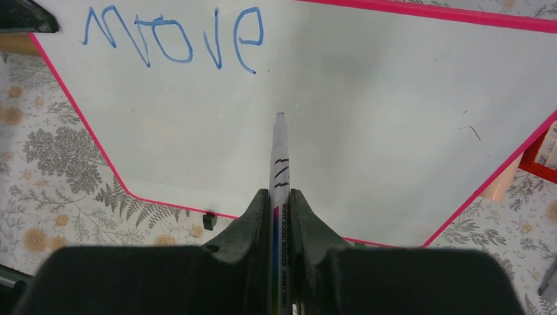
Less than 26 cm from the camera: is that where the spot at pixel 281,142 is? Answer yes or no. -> Yes.
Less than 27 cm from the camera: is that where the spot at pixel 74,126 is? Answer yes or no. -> No.
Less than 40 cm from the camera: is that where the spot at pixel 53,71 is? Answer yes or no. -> Yes.
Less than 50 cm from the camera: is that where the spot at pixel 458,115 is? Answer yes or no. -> Yes.
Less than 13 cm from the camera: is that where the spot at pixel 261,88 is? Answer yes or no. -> No.
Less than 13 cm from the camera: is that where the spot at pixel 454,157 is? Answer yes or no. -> No.
